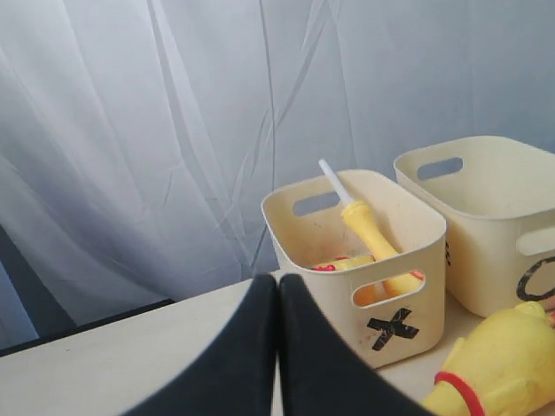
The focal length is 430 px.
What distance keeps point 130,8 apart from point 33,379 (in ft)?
1.809

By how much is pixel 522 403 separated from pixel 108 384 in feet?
1.521

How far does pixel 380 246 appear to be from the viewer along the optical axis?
0.579m

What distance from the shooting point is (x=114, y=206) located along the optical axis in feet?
2.666

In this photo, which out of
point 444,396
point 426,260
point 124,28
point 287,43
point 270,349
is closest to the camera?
point 270,349

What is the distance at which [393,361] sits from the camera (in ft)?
1.646

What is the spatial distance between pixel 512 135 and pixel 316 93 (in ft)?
1.372

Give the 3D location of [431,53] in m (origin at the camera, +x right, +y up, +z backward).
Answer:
(0.278, 0.279, -0.784)

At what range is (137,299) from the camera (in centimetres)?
101.6

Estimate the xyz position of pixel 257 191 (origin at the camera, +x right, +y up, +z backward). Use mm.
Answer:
(-38, 32, -834)

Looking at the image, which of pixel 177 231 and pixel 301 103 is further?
pixel 177 231

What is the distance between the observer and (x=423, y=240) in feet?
1.731

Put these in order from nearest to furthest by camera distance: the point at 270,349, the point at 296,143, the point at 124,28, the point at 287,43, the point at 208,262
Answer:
1. the point at 270,349
2. the point at 124,28
3. the point at 287,43
4. the point at 296,143
5. the point at 208,262

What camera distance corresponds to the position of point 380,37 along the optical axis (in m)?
0.757

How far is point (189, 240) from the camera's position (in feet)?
2.832

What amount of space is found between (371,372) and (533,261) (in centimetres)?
49.2

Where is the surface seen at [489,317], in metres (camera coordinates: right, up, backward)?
(0.214, -0.110, -0.451)

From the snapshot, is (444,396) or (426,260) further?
(426,260)

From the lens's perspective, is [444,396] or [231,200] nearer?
[444,396]

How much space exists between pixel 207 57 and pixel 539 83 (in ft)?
2.086

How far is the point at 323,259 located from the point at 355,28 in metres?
0.398

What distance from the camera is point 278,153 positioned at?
808 millimetres

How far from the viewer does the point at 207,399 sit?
0.210 ft
